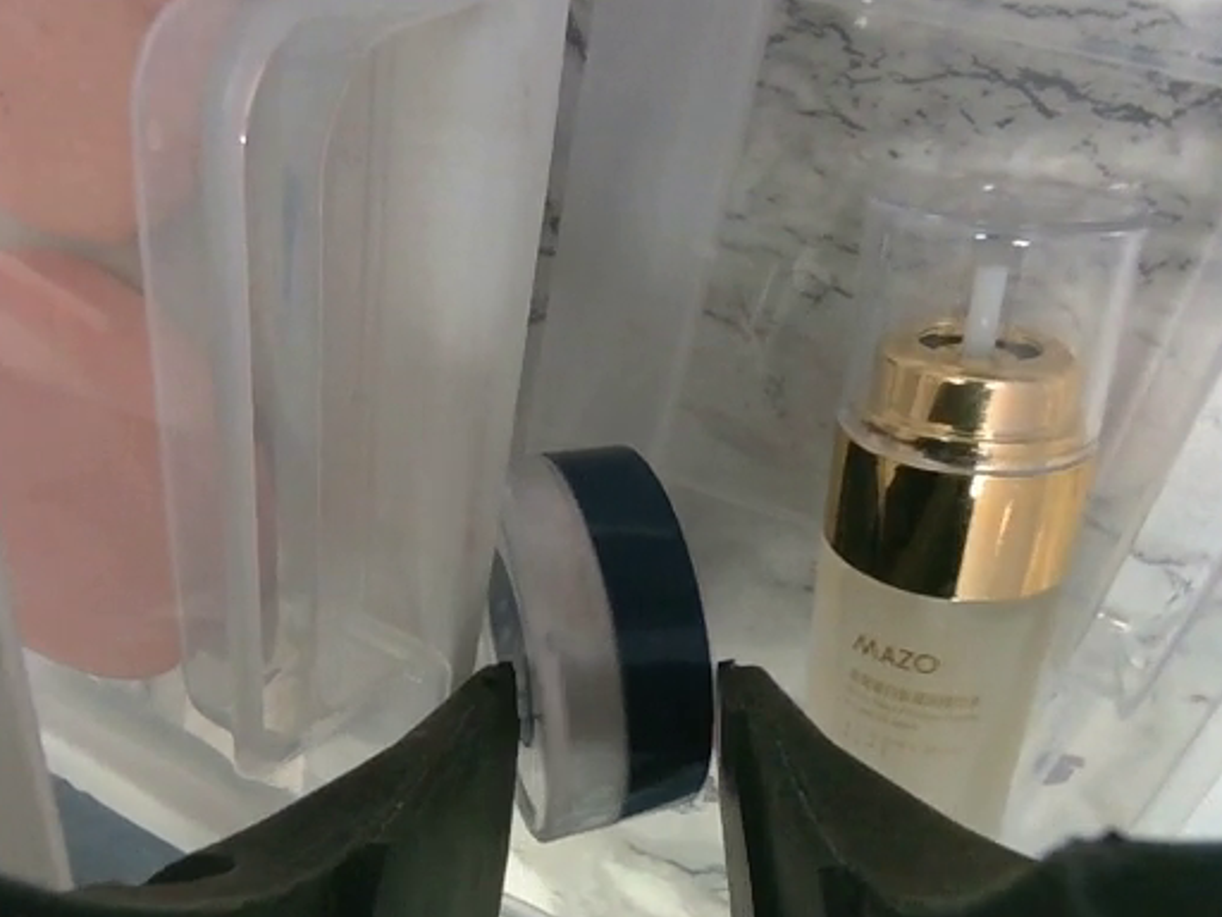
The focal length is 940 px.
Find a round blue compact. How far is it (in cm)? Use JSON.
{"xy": [633, 591], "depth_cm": 13.4}
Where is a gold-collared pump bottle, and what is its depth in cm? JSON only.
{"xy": [939, 581], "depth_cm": 13.1}
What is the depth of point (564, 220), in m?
0.174
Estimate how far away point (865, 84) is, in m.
0.144
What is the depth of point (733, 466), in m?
0.183
